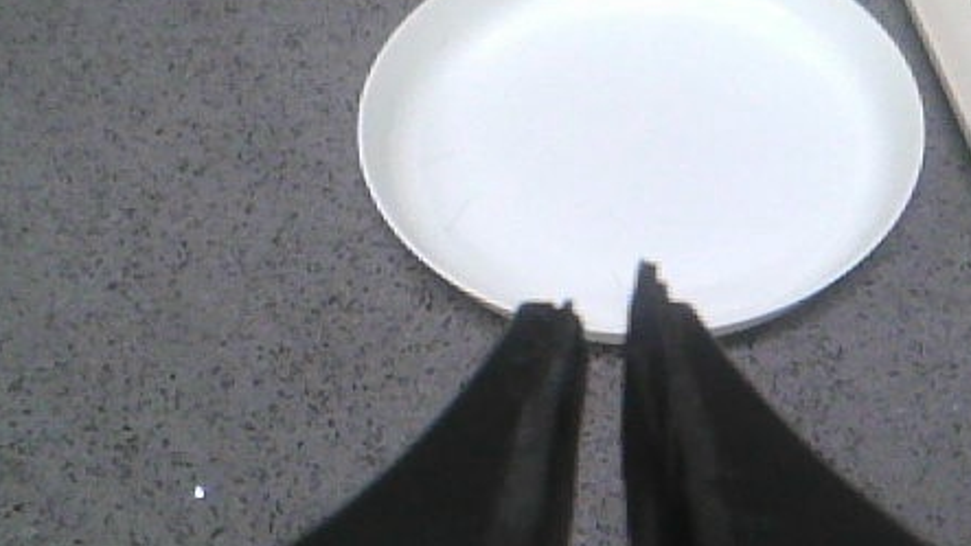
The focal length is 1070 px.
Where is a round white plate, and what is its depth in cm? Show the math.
Location: (601, 104)
Edge pixels: (360, 156), (921, 111)
Size in the image = sqrt((921 - 360)^2 + (156 - 111)^2) = 563 px
Actual size: about 18.1 cm
Depth = focal length * actual size / size in the image = 1070 * 18.1 / 563 = 34.4 cm
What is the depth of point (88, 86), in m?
0.39
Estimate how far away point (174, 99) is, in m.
0.39
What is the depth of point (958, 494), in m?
0.28
